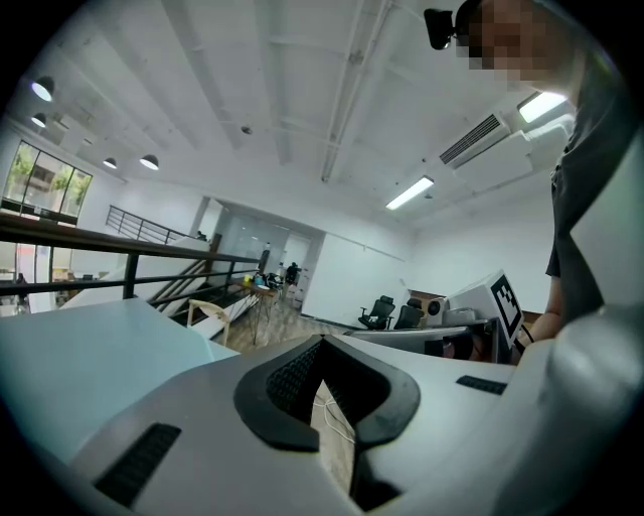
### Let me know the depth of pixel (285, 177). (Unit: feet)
around 11.8 ft

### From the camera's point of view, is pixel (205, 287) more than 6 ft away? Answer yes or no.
yes

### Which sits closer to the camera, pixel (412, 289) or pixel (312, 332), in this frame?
pixel (312, 332)

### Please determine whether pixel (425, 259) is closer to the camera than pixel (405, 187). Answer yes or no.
no

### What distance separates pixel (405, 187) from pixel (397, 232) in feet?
around 4.3 ft

